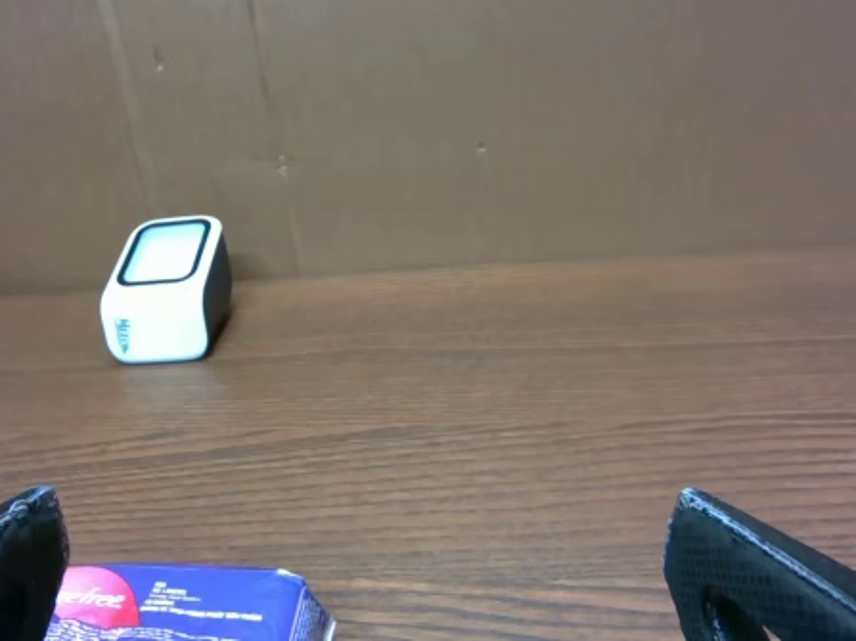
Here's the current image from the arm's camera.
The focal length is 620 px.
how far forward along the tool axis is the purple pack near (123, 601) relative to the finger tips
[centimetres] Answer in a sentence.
The approach depth from the fingertips to the purple pack near (123, 601) is about 9.3 centimetres.
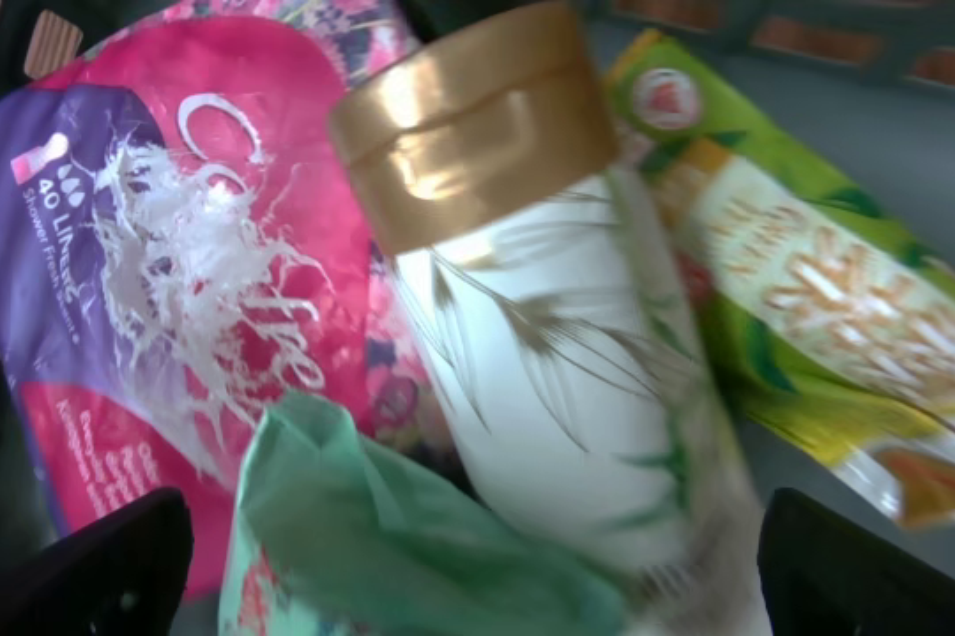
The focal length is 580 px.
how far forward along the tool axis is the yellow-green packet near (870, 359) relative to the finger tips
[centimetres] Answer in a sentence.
The approach depth from the fingertips to the yellow-green packet near (870, 359) is about 3.4 centimetres.
